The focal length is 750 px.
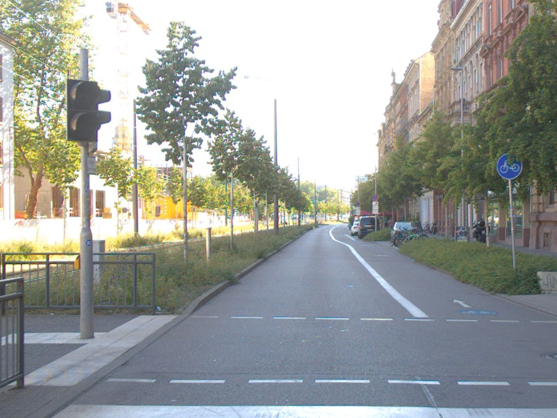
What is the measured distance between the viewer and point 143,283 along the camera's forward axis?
14.4 meters

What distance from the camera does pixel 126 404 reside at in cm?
653

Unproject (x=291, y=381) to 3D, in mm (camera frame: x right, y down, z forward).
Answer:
(127, 1606, 7304)

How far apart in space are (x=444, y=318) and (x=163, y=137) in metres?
9.32

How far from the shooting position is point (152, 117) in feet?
61.2

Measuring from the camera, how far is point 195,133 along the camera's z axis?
62.4ft

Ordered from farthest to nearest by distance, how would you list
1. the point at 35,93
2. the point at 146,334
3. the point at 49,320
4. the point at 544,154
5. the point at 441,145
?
the point at 35,93 > the point at 441,145 > the point at 544,154 > the point at 49,320 > the point at 146,334

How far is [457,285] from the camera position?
1927 cm

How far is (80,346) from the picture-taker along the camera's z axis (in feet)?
30.4

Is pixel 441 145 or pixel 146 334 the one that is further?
pixel 441 145

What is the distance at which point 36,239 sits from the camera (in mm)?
38003

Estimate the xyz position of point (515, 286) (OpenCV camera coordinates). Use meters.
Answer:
(5.48, 1.72, 16.96)

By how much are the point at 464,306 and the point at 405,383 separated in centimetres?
744

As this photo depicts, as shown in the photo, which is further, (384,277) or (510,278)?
(384,277)

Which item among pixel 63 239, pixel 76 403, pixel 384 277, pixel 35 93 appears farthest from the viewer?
pixel 35 93

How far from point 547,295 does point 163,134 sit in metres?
9.88

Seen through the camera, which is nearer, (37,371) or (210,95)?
(37,371)

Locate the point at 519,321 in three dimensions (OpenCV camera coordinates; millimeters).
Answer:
(3940, 1753, 11951)

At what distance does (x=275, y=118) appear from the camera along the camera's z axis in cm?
5433

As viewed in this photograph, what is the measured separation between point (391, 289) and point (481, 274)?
10.6 ft

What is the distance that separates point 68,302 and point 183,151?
710cm

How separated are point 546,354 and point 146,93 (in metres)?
12.5

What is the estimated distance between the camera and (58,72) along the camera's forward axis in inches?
2555
